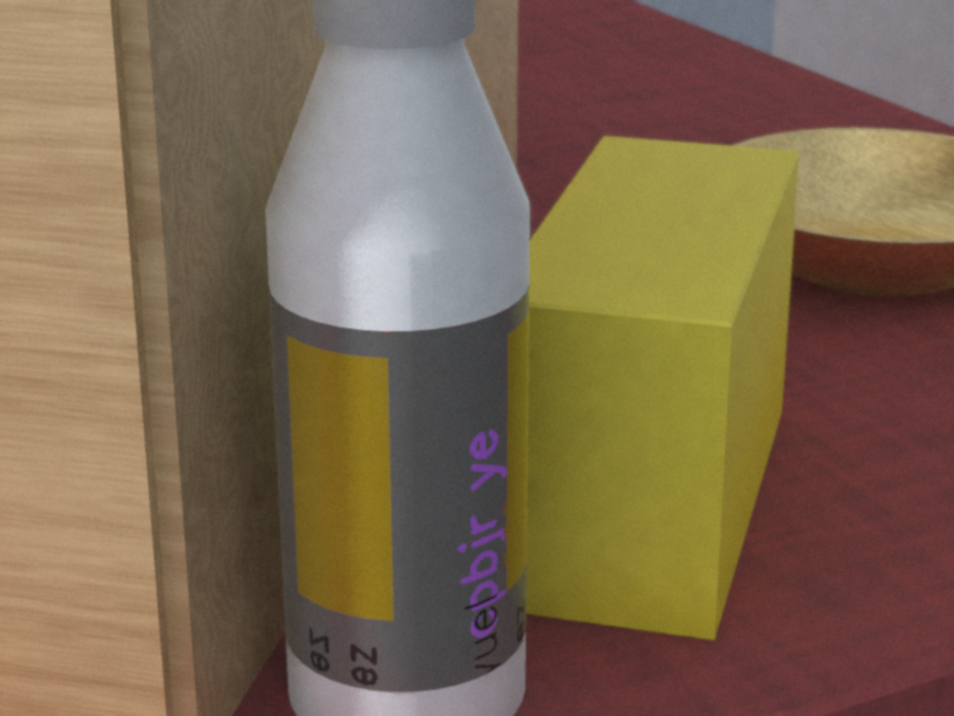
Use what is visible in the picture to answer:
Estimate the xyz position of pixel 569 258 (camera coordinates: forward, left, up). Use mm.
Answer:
(436, -21, 22)

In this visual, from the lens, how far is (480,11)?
563mm

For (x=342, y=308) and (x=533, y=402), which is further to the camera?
(x=533, y=402)

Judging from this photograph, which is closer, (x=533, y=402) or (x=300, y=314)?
(x=300, y=314)

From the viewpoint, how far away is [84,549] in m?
0.372

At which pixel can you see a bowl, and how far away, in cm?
(874,204), 67.8 cm

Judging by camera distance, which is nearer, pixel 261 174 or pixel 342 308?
pixel 342 308

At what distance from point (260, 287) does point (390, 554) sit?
0.064 m

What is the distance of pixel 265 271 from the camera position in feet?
1.314

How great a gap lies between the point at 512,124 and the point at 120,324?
0.947ft

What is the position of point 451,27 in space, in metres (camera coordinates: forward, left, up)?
(0.349, 0.005, 0.059)

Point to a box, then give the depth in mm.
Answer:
(654, 378), 411 mm

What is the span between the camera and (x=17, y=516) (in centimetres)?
37.3

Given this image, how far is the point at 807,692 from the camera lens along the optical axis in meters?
0.414

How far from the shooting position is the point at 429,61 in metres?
0.350

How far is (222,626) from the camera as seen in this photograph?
395 millimetres

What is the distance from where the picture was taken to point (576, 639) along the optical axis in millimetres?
434

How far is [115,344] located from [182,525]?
0.129ft

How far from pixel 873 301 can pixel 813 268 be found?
2.7 cm
